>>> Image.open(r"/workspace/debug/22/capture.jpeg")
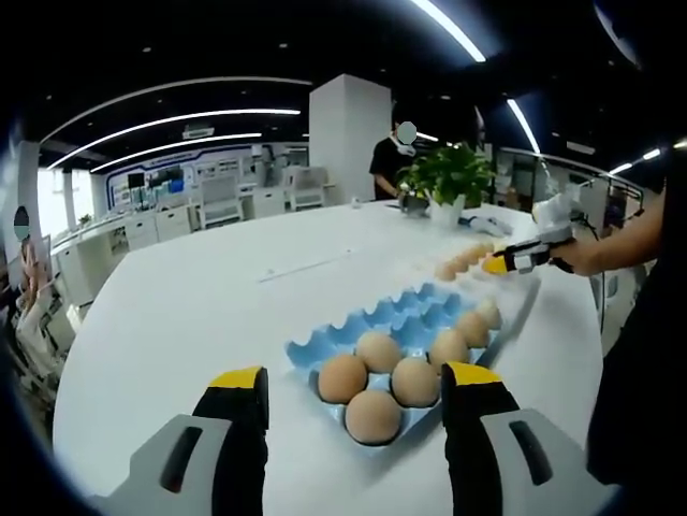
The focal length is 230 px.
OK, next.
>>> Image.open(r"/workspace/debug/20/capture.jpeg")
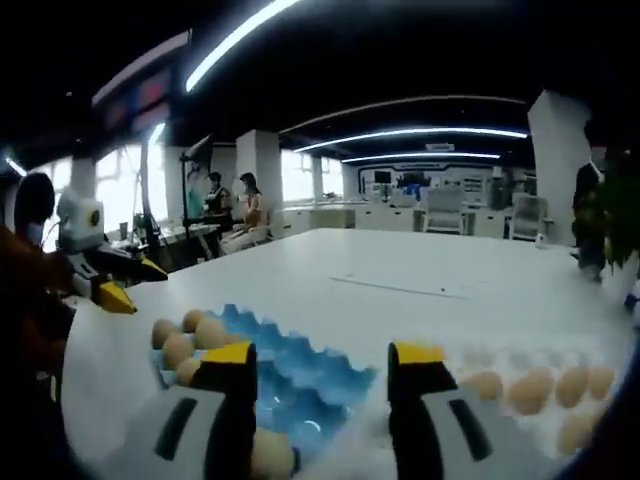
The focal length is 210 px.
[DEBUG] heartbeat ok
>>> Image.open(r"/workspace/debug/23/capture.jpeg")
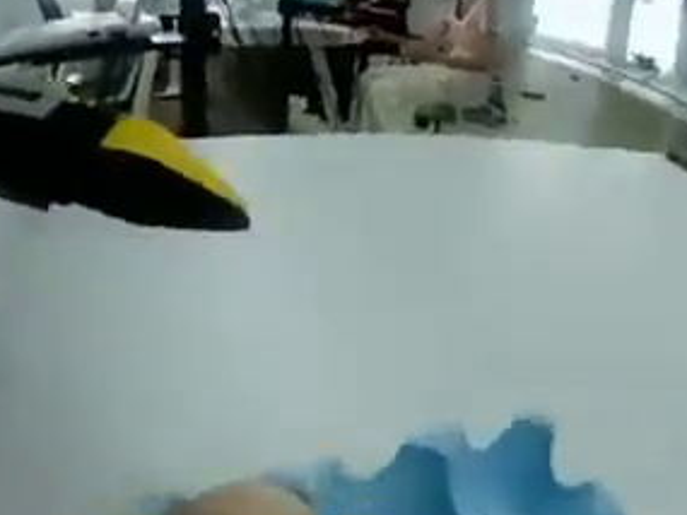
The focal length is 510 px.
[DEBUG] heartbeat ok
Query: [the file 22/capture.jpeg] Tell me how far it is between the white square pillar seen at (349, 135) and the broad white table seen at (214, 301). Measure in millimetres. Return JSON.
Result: {"estimate_mm": 3263}
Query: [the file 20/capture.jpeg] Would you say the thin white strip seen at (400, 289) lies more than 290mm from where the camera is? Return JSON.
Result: {"estimate": true}
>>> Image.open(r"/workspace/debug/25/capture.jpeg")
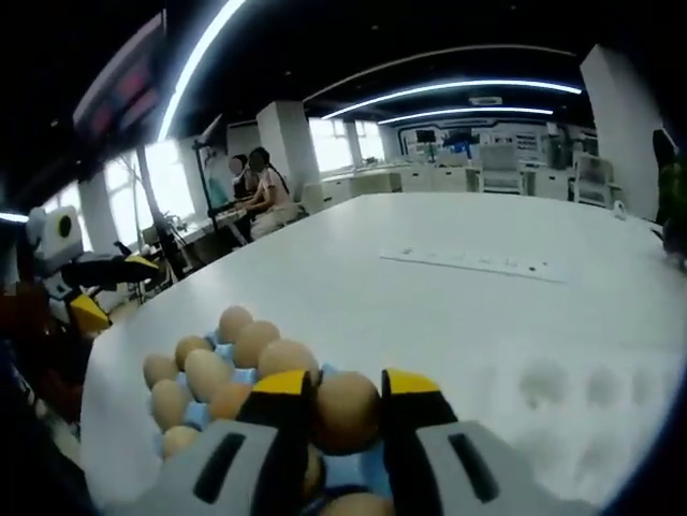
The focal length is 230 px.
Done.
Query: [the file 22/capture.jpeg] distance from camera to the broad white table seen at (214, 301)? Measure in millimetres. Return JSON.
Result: {"estimate_mm": 343}
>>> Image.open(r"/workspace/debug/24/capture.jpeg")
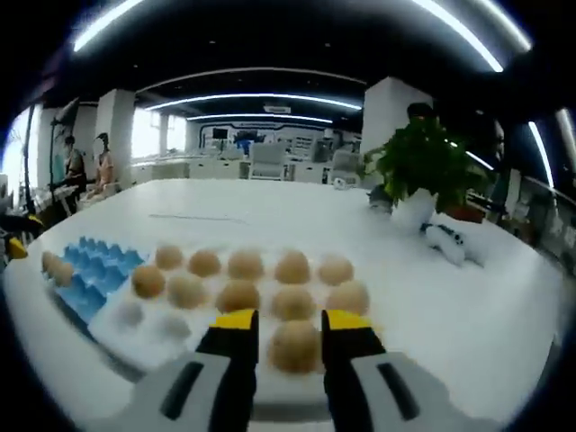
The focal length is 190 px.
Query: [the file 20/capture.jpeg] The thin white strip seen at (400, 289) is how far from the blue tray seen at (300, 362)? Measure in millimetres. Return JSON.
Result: {"estimate_mm": 253}
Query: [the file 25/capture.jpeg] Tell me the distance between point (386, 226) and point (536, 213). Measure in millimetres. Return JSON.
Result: {"estimate_mm": 412}
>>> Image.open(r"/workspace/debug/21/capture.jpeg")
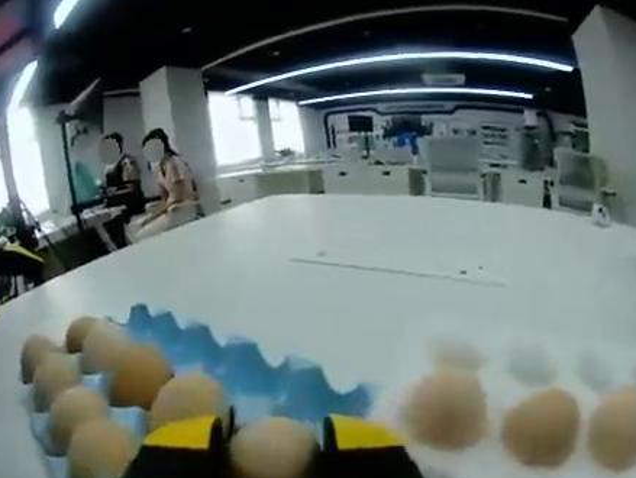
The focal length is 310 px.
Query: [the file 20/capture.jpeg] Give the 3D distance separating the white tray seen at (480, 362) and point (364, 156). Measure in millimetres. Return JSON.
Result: {"estimate_mm": 6739}
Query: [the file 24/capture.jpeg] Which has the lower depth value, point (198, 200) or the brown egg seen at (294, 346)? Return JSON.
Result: {"estimate": "brown egg seen at (294, 346)"}
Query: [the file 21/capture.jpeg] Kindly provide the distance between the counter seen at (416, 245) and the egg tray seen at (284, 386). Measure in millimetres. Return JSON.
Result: {"estimate_mm": 354}
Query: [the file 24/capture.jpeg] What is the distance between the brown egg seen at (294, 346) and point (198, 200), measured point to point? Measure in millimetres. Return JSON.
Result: {"estimate_mm": 589}
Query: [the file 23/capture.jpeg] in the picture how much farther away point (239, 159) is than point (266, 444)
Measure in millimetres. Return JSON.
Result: {"estimate_mm": 266}
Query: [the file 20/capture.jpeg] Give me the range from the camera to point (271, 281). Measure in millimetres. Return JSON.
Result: {"estimate_mm": 460}
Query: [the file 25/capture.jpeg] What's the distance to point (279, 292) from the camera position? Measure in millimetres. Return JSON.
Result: {"estimate_mm": 327}
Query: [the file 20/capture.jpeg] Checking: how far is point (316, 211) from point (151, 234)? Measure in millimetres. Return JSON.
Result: {"estimate_mm": 2749}
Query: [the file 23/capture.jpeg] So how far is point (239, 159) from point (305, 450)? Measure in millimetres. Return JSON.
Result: {"estimate_mm": 323}
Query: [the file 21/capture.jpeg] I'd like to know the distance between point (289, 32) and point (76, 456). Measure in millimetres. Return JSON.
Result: {"estimate_mm": 4356}
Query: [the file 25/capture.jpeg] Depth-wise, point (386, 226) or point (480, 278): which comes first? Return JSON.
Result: {"estimate": "point (480, 278)"}
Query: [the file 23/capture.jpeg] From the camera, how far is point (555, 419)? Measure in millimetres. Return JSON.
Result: {"estimate_mm": 220}
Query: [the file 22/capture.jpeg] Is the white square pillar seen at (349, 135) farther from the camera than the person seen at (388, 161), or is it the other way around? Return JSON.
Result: {"estimate": "white square pillar"}
